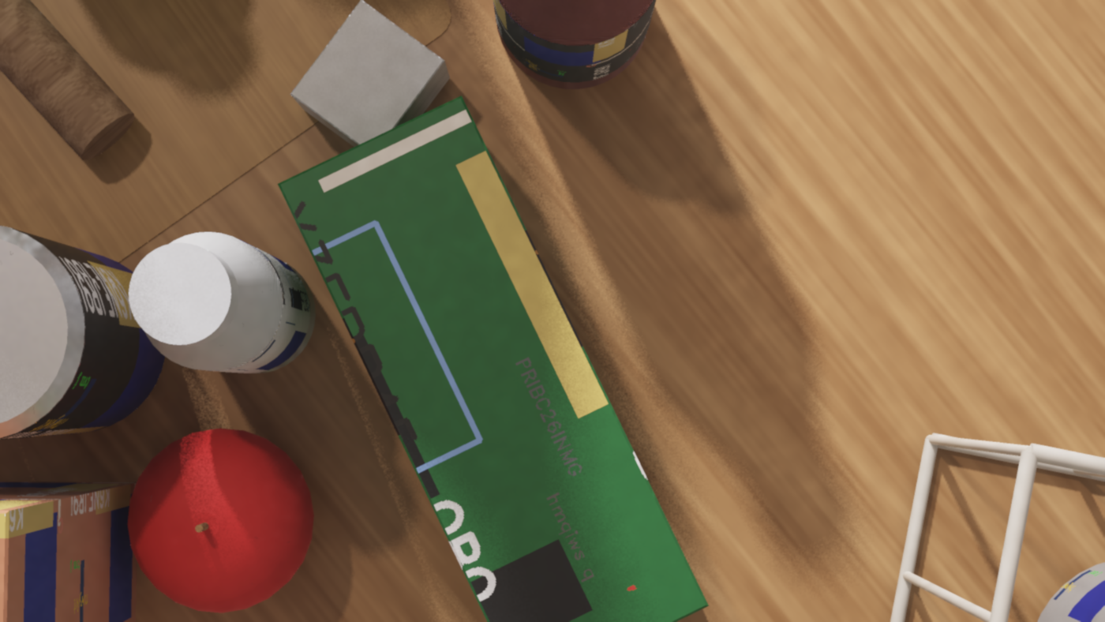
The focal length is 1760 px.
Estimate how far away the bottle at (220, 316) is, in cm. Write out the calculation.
True size ≈ 4.2 cm
Edges: (215, 370), (229, 235)
Apparent size = √((229 - 215)² + (370 - 235)²) = 136 px
Depth = focal length × true size / apparent size = 1760 × 4.2 / 136 = 54.4 cm
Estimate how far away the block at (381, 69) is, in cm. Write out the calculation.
True size ≈ 4.3 cm
Edges: (335, 132), (408, 34)
Apparent size = √((408 - 335)² + (132 - 34)²) = 122 px
Depth = focal length × true size / apparent size = 1760 × 4.3 / 122 = 62.0 cm
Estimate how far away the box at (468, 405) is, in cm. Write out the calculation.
True size ≈ 6.7 cm
Edges: (400, 439), (584, 350)
Apparent size = √((584 - 400)² + (439 - 350)²) = 204 px
Depth = focal length × true size / apparent size = 1760 × 6.7 / 204 = 57.8 cm
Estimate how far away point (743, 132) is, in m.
0.65
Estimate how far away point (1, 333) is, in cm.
52.7
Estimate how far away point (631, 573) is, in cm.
57.5
